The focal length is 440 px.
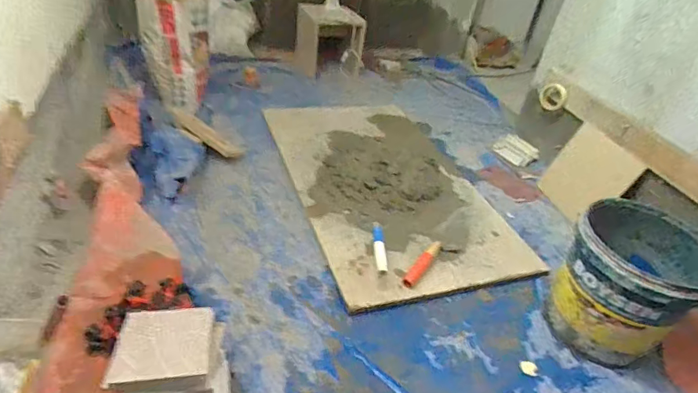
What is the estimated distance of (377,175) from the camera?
142.6 centimetres

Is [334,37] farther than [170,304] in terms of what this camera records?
Yes

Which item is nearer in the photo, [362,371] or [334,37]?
[362,371]

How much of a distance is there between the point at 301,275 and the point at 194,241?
0.30m

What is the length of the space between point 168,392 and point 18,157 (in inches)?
25.41

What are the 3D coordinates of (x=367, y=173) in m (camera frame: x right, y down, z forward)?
(0.059, -0.076, 1.419)

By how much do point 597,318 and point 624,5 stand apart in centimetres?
87.1

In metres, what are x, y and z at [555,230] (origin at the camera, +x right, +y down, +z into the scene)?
(0.666, 0.109, 1.416)

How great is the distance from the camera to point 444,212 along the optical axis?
1.44 m

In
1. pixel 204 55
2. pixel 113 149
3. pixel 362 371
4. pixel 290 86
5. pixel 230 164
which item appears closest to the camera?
pixel 362 371

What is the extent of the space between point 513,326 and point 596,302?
21.0cm

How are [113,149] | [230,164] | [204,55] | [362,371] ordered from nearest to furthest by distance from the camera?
[362,371] → [113,149] → [230,164] → [204,55]

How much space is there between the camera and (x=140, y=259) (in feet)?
3.64

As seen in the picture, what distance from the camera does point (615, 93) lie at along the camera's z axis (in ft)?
4.55

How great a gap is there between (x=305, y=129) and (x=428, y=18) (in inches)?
43.33

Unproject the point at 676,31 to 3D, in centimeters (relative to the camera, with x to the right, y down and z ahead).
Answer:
(80.6, -40.7, 108.0)

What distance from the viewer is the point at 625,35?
1.26 meters

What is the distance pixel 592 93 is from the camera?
1462 mm

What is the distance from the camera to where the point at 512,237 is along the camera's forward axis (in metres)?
1.37

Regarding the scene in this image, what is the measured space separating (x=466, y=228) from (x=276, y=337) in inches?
27.07

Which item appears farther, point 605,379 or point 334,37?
point 334,37

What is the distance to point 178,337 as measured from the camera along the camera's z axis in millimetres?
784

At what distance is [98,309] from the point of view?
98.3 centimetres
